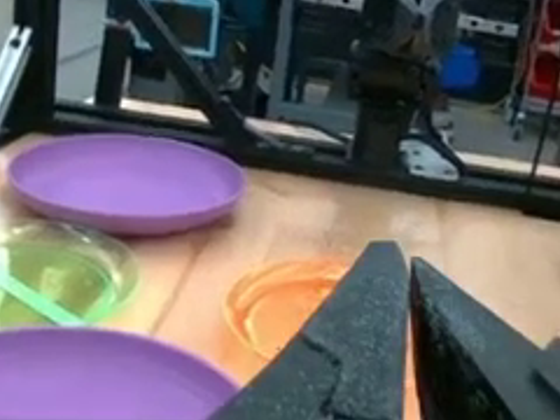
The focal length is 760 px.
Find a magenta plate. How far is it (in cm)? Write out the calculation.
Position in the image: (138, 185)
Endpoints: (9, 176), (242, 194)
Size in pixels = sqrt((242 - 9)^2 + (194 - 176)^2) = 234 px
True size ≈ 18.6 cm
Distance from the camera = focal length * true size / size in pixels = 760 * 18.6 / 234 = 60.4 cm
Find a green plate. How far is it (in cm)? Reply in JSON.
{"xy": [45, 276], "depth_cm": 48.9}
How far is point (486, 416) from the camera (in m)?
0.068
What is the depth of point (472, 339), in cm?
7.5
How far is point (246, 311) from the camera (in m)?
0.477
